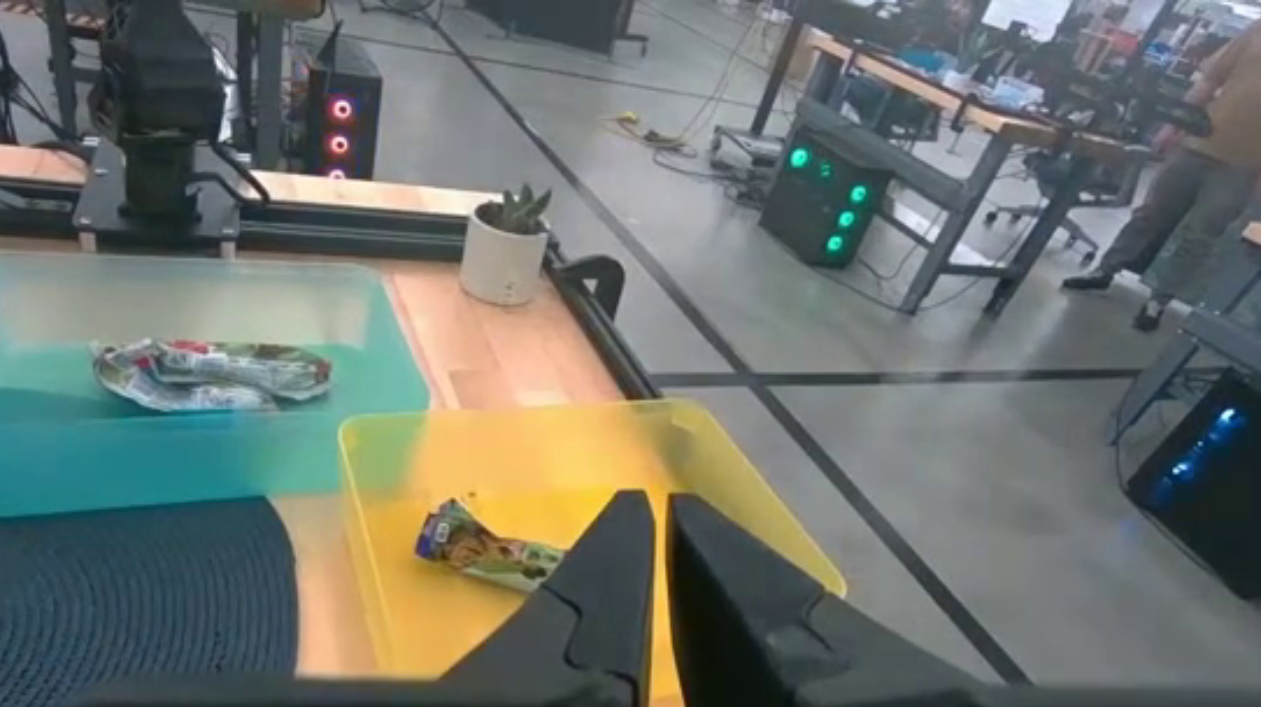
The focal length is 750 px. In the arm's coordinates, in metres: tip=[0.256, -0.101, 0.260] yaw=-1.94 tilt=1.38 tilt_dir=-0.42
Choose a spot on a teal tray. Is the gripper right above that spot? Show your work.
Teal tray: pixel (45, 445)
Spot straight below the gripper: below the picture
Error right in the picture: about -0.238 m
Error up in the picture: about 0.227 m
Picture right, in the arm's axes = (cos(yaw), sin(yaw)) = (cos(-1.94), sin(-1.94)) = (-0.361, -0.933)
Picture up, in the arm's axes = (-sin(yaw), cos(yaw)) = (0.933, -0.361)
Move = error right * picture right + error up * picture up = -0.238 * (-0.361, -0.933) + 0.227 * (0.933, -0.361) = (0.298, 0.140) m
New position = tip + move = (0.256, -0.101) + (0.298, 0.140) = (0.554, 0.039) m
Distance to move = sqrt(0.298^2 + 0.140^2) = 0.329 m
Lined up (within 0.02 m)? 0.329 >= 0.02, so no
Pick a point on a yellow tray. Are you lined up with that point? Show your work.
Yellow tray: pixel (536, 466)
Spot straight below the gripper: below the picture
Error right in the picture: about 0.018 m
Error up in the picture: about 0.336 m
Picture right, in the arm's axes = (cos(yaw), sin(yaw)) = (cos(-1.94), sin(-1.94)) = (-0.361, -0.933)
Picture up, in the arm's axes = (-sin(yaw), cos(yaw)) = (0.933, -0.361)
Move = error right * picture right + error up * picture up = 0.018 * (-0.361, -0.933) + 0.336 * (0.933, -0.361) = (0.307, -0.138) m
New position = tip + move = (0.256, -0.101) + (0.307, -0.138) = (0.563, -0.239) m
Distance to move = sqrt(0.307^2 + (-0.138)^2) = 0.337 m
Lined up (within 0.02 m)? 0.337 >= 0.02, so no
